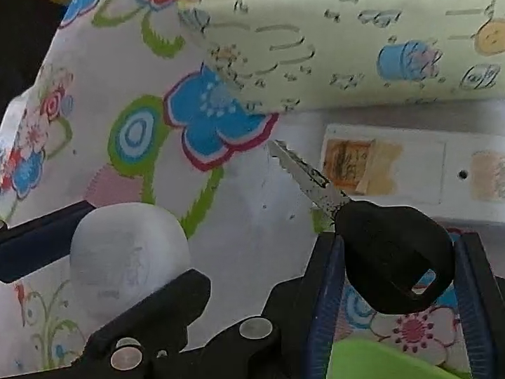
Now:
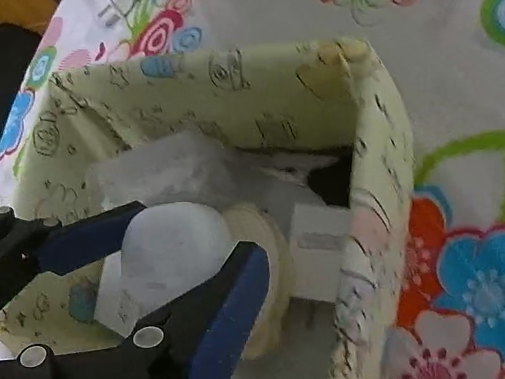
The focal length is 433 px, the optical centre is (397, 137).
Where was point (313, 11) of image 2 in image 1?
out of view
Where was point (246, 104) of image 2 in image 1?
out of view
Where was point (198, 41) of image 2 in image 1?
out of view
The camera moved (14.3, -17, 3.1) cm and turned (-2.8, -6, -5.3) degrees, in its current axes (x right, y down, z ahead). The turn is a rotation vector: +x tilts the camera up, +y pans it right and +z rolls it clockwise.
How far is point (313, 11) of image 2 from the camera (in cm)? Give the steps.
Match in image 1: out of view, so can't triangulate
Depth by eye ≈ 29.2 cm
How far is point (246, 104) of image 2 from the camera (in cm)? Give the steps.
Match in image 1: out of view, so can't triangulate
Depth by eye ≈ 18.5 cm
